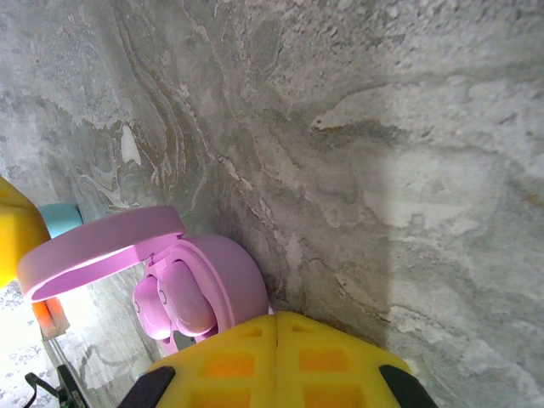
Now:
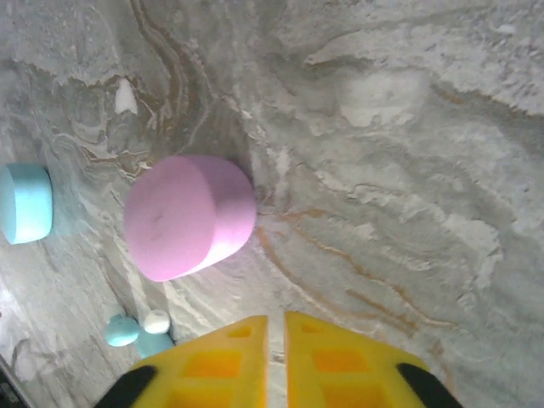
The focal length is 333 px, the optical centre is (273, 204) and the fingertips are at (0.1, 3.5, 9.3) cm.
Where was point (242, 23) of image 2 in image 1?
[232, 68]
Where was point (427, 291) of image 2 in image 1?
out of view
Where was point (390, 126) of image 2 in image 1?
[439, 233]
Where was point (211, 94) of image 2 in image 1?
[207, 154]
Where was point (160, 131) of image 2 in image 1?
[163, 188]
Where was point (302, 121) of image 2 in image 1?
[313, 205]
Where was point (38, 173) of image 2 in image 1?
[71, 213]
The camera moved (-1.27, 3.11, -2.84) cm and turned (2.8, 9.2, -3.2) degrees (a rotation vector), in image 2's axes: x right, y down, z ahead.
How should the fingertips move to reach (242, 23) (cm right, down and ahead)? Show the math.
Match in image 1: (232, 68)
Lens distortion: small
Corrected for the turn = (232, 68) rotated by (-2.8, -9.2, 3.2) degrees = (185, 79)
Parallax in x = 185 - 242 = -57 px
Pixels from centre = 185 - 273 = -88 px
Depth = (focal length * move right - pixels from centre * move ahead) / parallax = (333 * (-1.27) - (-88) * (-2.84)) / (-57) = (-422.91 - 249.92) / (-57) = -672.83 / (-57) = 11.8 cm
Right of the camera = (x - centre x) * depth / focal length = (242 - 273) * 11.8 / 333 = -1.1 cm
Down from the camera = (y - centre y) * depth / focal length = (23 - 204) * 11.8 / 333 = -6.4 cm
From the fingertips = (right, down, depth) - fingertips = (-1.1, -6.4, 11.8) - (0.1, 3.5, 9.3) = (-1.2, -9.9, 2.5) cm
Between the fingers? no
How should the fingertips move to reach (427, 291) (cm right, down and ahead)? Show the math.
Match in image 1: out of view, so can't triangulate
Depth by eye ~ 9.0 cm
Right of the camera = (x - centre x) * depth / focal length = (427 - 273) * 9.0 / 333 = 4.2 cm
Down from the camera = (y - centre y) * depth / focal length = (291 - 204) * 9.0 / 333 = 2.4 cm
From the fingertips = (right, down, depth) - fingertips = (4.2, 2.4, 9.0) - (0.1, 3.5, 9.3) = (4.1, -1.1, -0.3) cm
Between the fingers? maybe
